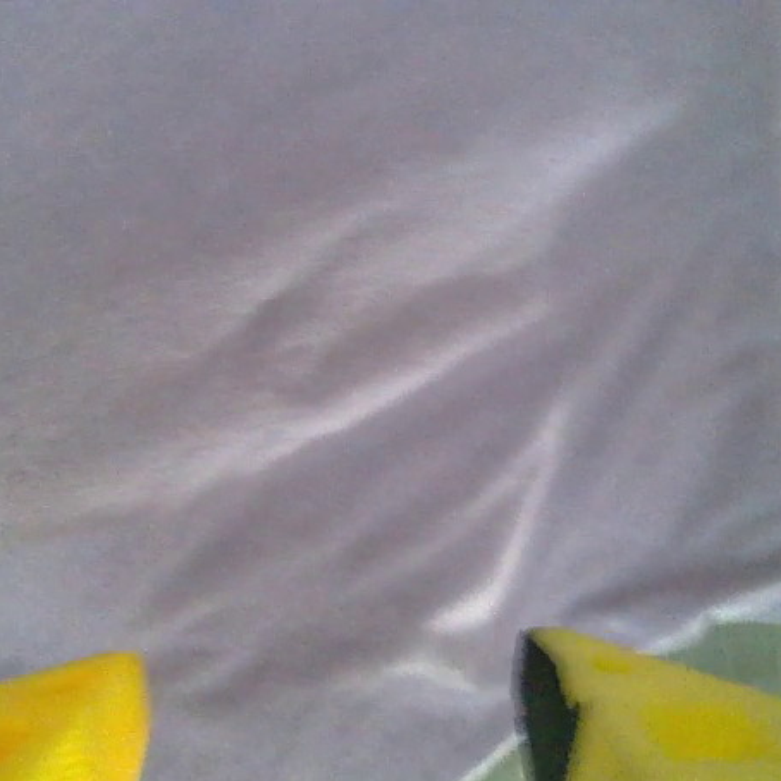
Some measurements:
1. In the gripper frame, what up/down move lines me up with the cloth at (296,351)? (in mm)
23 mm up
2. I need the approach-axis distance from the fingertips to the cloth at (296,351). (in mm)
62 mm
